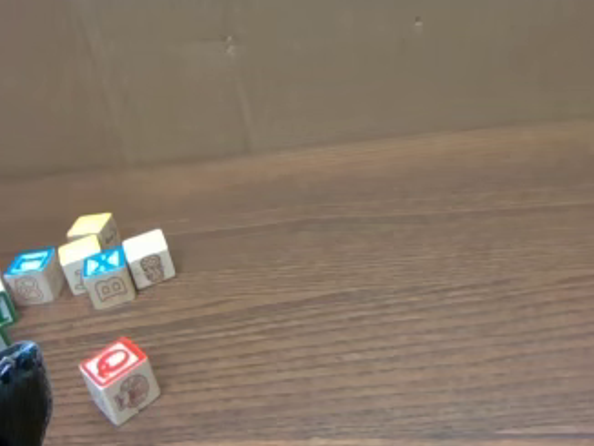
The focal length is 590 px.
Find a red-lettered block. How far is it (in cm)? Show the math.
Position in the image: (119, 370)
Edge pixels: (102, 349), (139, 408)
Size in pixels = √((139 - 102)² + (408 - 349)²) = 70 px
Real size ≈ 4.0 cm
Distance from the camera = focal length × real size / size in pixels = 590 × 4.0 / 70 = 33.7 cm
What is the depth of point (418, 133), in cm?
63.4
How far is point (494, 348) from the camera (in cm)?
34.5
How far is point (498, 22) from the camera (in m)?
0.577
